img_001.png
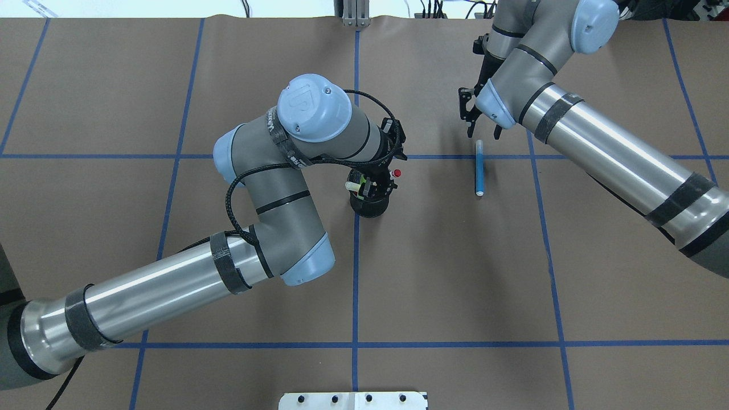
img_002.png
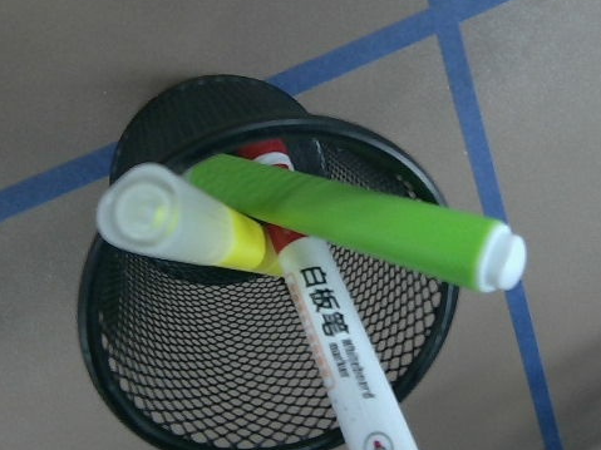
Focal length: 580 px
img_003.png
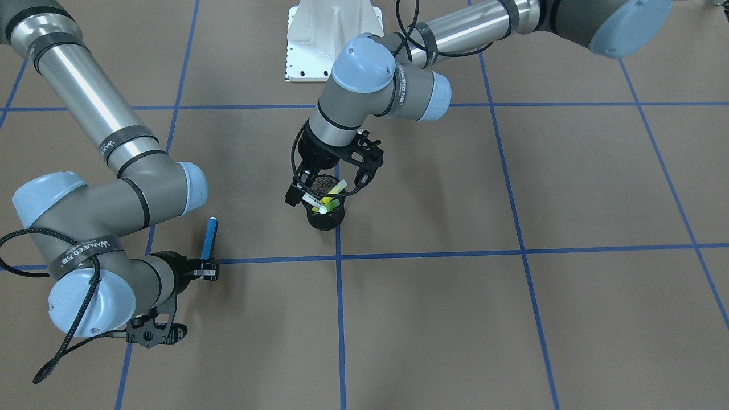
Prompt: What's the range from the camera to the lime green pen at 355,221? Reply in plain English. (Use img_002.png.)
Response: About 13.2 cm from the camera.

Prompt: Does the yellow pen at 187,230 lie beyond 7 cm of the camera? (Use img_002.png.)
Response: yes

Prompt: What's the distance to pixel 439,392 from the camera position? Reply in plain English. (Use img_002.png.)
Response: Its depth is about 29.7 cm.

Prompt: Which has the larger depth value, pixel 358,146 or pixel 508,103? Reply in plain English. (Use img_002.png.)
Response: Pixel 508,103 sits farther back.

